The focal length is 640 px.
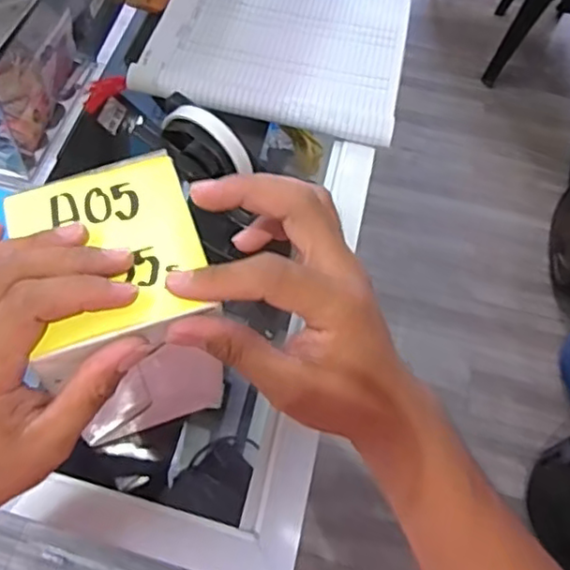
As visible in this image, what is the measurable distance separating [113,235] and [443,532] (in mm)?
232

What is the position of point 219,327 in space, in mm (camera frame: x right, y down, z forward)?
(-33, 18, 312)

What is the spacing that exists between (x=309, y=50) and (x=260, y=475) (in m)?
0.392

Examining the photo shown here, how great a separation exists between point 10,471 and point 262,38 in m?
0.467

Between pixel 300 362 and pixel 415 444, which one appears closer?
pixel 300 362

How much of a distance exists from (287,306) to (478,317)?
141.6cm

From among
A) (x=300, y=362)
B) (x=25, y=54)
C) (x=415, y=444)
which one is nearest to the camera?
(x=300, y=362)

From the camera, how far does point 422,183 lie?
71.49 inches

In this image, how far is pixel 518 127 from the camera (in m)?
1.908

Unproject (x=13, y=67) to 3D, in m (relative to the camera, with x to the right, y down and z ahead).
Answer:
(-0.211, -0.168, 0.455)

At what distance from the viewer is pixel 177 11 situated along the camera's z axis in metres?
0.622

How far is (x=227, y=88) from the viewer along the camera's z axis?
1.868 feet

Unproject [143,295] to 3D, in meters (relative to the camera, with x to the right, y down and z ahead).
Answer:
(-0.070, 0.003, 0.310)

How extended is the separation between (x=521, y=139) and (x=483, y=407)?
81.6cm

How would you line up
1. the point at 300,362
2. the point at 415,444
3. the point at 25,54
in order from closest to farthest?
1. the point at 300,362
2. the point at 415,444
3. the point at 25,54

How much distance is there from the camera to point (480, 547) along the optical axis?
35.9cm

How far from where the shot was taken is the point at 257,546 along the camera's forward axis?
0.430 m

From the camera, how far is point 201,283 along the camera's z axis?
0.301m

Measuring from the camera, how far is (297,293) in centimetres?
30.1

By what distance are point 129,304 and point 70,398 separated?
50 mm

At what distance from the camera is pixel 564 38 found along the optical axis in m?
2.107
